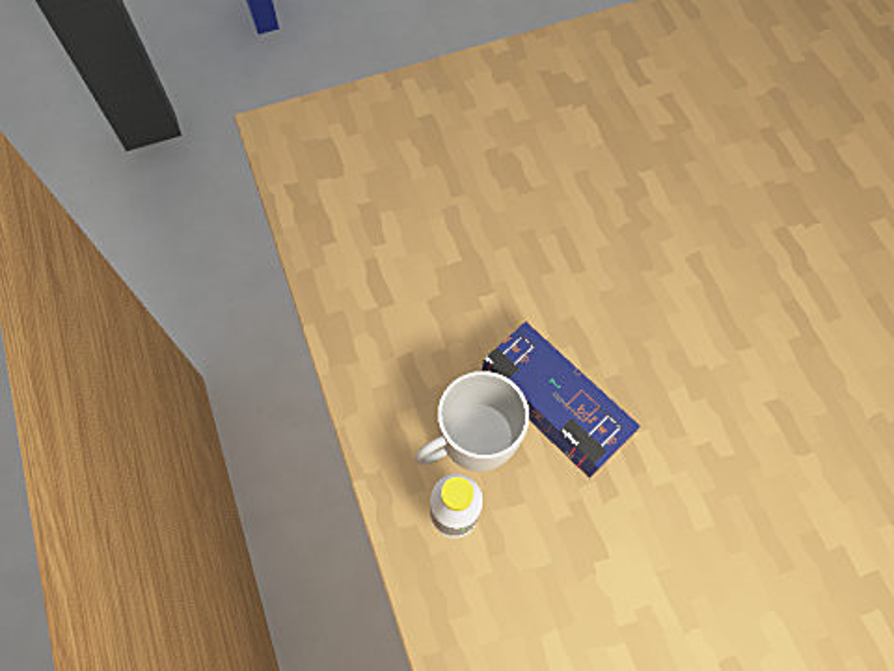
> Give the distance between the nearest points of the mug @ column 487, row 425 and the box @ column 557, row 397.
about 0.9 centimeters
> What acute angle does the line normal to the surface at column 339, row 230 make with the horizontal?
about 90 degrees
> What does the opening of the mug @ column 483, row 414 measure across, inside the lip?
about 8.4 centimeters
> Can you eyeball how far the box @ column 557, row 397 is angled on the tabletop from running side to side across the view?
about 46 degrees
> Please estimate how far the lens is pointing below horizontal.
about 67 degrees
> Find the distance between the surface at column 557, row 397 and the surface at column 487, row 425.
about 8.7 centimeters
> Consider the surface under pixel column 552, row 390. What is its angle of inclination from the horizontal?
about 0 degrees
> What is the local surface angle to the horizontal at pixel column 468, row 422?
about 0 degrees
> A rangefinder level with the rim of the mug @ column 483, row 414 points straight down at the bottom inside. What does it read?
about 8.1 centimeters
